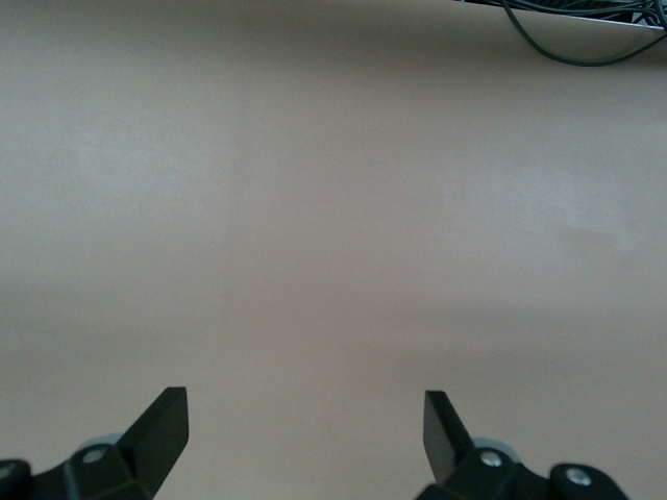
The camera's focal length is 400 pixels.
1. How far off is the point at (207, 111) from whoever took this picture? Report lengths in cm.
Roughly 53.2 cm
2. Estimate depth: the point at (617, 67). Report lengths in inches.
Roughly 21.8 in
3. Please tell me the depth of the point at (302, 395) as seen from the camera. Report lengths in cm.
Roughly 56.9 cm
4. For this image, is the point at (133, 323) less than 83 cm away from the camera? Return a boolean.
True
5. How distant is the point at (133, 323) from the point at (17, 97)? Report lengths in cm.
Roughly 33.1 cm
